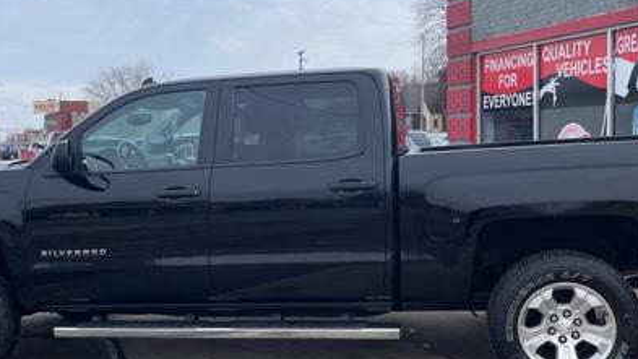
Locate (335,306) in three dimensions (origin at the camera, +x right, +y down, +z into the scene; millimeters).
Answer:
(102, 807, 5236)

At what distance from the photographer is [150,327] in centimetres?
519

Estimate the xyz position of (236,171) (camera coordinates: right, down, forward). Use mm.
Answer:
(-528, -51, 5227)

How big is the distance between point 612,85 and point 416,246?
25.0ft

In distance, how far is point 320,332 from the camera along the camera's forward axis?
196 inches

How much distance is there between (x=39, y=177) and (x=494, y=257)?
3.01 meters

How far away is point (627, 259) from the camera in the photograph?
5.60 metres

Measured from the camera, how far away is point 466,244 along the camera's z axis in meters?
5.06

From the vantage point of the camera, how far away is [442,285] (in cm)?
512

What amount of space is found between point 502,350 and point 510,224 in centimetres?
78

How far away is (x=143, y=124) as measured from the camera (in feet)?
17.8

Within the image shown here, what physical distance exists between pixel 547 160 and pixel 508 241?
0.64 m

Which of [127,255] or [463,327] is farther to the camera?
[463,327]

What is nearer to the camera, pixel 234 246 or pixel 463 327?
pixel 234 246

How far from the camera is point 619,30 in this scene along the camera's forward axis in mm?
11572

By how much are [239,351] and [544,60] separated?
8619 mm

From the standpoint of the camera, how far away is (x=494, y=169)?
5.02m

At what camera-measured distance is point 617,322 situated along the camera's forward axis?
16.0ft

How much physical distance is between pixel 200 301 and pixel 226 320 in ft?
0.74

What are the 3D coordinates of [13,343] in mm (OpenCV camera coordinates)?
(-2056, 1104, 5435)
